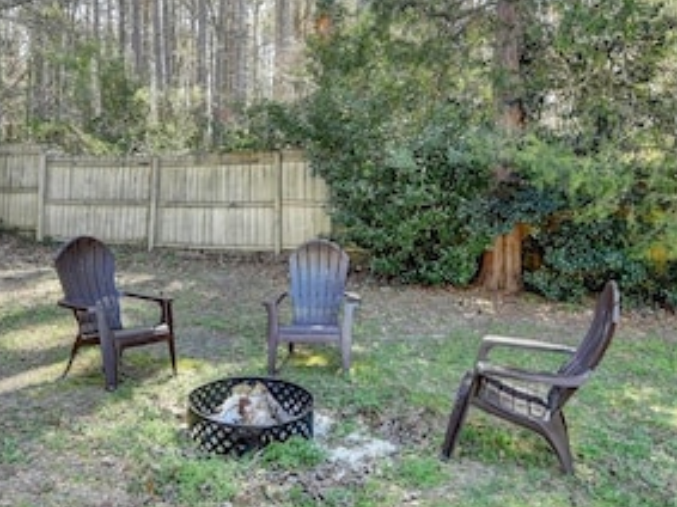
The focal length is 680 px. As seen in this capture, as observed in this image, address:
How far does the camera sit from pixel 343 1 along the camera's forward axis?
741 cm

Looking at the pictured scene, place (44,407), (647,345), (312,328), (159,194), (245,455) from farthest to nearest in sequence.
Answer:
(159,194)
(647,345)
(312,328)
(44,407)
(245,455)

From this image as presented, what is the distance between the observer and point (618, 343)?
19.7 ft

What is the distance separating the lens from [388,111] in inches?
303

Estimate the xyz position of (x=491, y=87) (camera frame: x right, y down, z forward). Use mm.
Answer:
(1579, -1747, 7025)

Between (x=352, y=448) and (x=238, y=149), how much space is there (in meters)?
6.90

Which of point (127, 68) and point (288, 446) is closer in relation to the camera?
point (288, 446)

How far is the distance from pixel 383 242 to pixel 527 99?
7.31ft

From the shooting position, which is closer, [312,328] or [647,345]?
[312,328]

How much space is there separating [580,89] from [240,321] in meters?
4.02

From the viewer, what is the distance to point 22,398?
4.00 meters

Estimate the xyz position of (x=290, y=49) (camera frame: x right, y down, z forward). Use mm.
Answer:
(-889, -3770, 12142)

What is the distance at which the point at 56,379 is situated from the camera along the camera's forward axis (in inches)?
172

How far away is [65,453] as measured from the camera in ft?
10.7

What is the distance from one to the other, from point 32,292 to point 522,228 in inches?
212

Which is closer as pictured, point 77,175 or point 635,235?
point 635,235

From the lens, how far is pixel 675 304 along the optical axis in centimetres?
731

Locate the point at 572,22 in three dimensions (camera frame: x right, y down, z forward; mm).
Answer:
(2087, -2080, 6027)

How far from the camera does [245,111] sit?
31.0 ft

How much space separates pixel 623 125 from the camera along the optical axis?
6.54 meters

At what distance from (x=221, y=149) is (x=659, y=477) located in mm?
8001

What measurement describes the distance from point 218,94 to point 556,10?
7.77m

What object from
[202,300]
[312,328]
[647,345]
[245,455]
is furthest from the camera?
[202,300]
